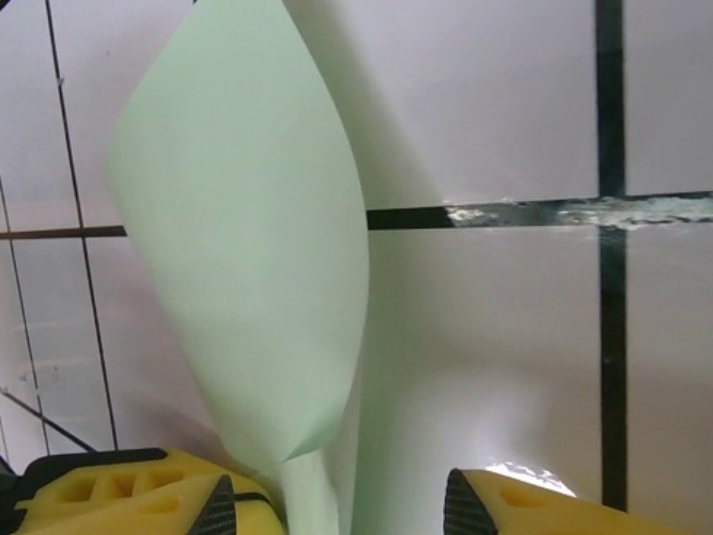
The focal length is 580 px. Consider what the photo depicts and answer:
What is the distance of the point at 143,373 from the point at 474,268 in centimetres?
14.6

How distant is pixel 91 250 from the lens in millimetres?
218

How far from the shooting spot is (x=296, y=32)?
0.379 feet

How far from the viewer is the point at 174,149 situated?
14.7 cm

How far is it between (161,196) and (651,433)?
0.13 meters

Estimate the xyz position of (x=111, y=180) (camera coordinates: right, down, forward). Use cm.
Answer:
(-7.3, -2.6, 16.9)

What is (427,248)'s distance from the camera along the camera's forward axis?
10.9 centimetres

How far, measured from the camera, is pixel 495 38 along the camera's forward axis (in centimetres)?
9.3

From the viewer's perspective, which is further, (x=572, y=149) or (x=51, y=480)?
(x=51, y=480)

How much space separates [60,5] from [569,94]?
19.3 centimetres

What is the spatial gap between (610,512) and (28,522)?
0.14 meters

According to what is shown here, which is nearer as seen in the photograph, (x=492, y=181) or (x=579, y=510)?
(x=579, y=510)

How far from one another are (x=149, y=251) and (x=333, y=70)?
0.263 feet

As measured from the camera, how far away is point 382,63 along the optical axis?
109 mm

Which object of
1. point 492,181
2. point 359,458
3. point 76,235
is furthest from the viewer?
point 76,235

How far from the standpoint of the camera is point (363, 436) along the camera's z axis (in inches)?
5.04

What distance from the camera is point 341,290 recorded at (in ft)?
0.40

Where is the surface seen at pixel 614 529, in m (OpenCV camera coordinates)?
(0.031, 0.032, 0.070)

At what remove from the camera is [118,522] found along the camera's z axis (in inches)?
2.78

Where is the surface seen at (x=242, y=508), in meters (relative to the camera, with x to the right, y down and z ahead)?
(-0.029, 0.061, 0.143)

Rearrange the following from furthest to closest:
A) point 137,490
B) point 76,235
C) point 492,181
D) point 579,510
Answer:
point 76,235 > point 137,490 > point 492,181 > point 579,510

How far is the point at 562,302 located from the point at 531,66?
3.7 centimetres

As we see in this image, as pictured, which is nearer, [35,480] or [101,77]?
[35,480]
